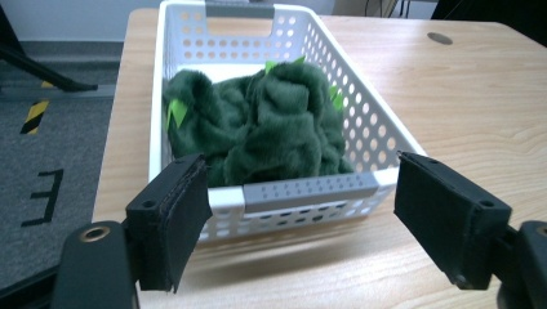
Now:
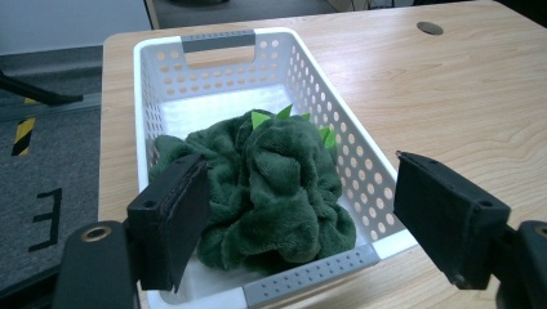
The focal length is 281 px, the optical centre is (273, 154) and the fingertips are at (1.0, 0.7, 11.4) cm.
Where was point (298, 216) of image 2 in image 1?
[303, 134]
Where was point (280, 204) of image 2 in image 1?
[287, 120]
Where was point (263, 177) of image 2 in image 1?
[272, 101]
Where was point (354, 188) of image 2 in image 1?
[357, 150]
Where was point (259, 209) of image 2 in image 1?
[266, 124]
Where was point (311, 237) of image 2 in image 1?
[313, 161]
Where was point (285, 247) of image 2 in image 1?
[288, 165]
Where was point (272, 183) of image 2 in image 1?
[280, 105]
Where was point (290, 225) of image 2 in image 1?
[295, 141]
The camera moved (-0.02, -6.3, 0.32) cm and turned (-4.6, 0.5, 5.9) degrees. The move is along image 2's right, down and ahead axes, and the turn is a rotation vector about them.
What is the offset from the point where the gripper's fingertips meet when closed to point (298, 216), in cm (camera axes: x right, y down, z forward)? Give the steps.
Match in image 1: (303, 134)
Lens distortion: small
With the camera's turn undone = (303, 134) rotated by (4.6, -0.5, -5.9) degrees = (297, 108)
Disparity in y = 108 − 216 = -108 px
Pixels from centre = 108 − 154 = -46 px
Depth = (focal length × move down − pixels from centre × move ahead) / disparity = (281 × (-6.3) − (-46) × 0.32) / (-108) = (-1770.3 − (-14.72)) / (-108) = -1755.58 / (-108) = 16.3 cm
Right of the camera = (x − centre x) × depth / focal length = (298 − 273) × 16.3 / 281 = 1.5 cm
Down from the camera = (y − centre y) × depth / focal length = (216 − 154) × 16.3 / 281 = 3.6 cm
From the fingertips = (right, down, depth) − fingertips = (1.5, 3.6, 16.3) − (1.0, 0.7, 11.4) = (0.5, 2.9, 4.9) cm
Would closing now pinch that exact spot? no
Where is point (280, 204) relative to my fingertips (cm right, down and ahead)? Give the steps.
Match in image 1: (287, 120)
Lens distortion: small
With the camera's turn undone = (287, 120) rotated by (4.6, -0.5, -5.9) degrees = (280, 96)
Disparity in y = 96 − 204 = -108 px
Pixels from centre = 96 − 154 = -58 px
Depth = (focal length × move down − pixels from centre × move ahead) / disparity = (281 × (-6.3) − (-58) × 0.32) / (-108) = (-1770.3 − (-18.56)) / (-108) = -1751.74 / (-108) = 16.2 cm
Right of the camera = (x − centre x) × depth / focal length = (280 − 273) × 16.2 / 281 = 0.4 cm
Down from the camera = (y − centre y) × depth / focal length = (204 − 154) × 16.2 / 281 = 2.9 cm
From the fingertips = (right, down, depth) − fingertips = (0.4, 2.9, 16.2) − (1.0, 0.7, 11.4) = (-0.6, 2.2, 4.8) cm
Would closing now pinch that exact spot? no
